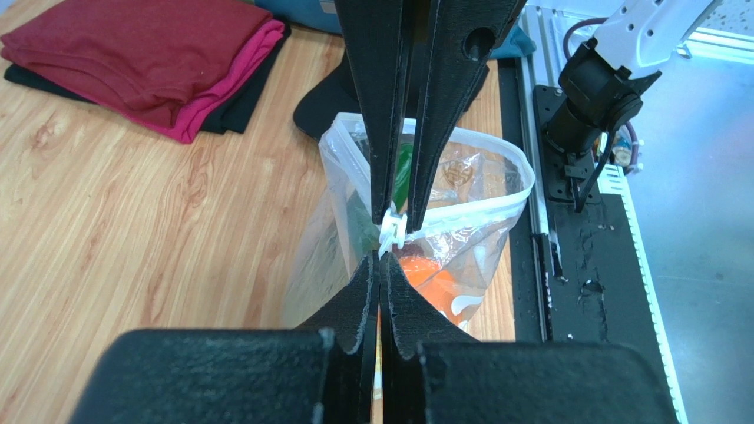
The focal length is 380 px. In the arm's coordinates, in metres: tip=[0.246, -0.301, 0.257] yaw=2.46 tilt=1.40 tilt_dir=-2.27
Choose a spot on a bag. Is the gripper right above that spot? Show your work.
Bag: pixel (449, 254)
Going straight down, the gripper lands at: (361, 365)
Offset right in the picture ≈ 0.036 m
Offset up in the picture ≈ 0.020 m
Picture right, in the arm's axes = (cos(yaw), sin(yaw)) = (cos(2.46), sin(2.46)) = (-0.777, 0.630)
Picture up, in the arm's axes = (-sin(yaw), cos(yaw)) = (-0.630, -0.777)
Move = offset right · picture right + offset up · picture up = 0.036 · (-0.777, 0.630) + 0.020 · (-0.630, -0.777) = (-0.041, 0.007) m
Target = tip + move = (0.246, -0.301) + (-0.041, 0.007) = (0.205, -0.294) m
Distance to move = √((-0.041)² + 0.007²) = 0.042 m
Lined up (within 0.02 m)? 0.042 ≥ 0.02, so no
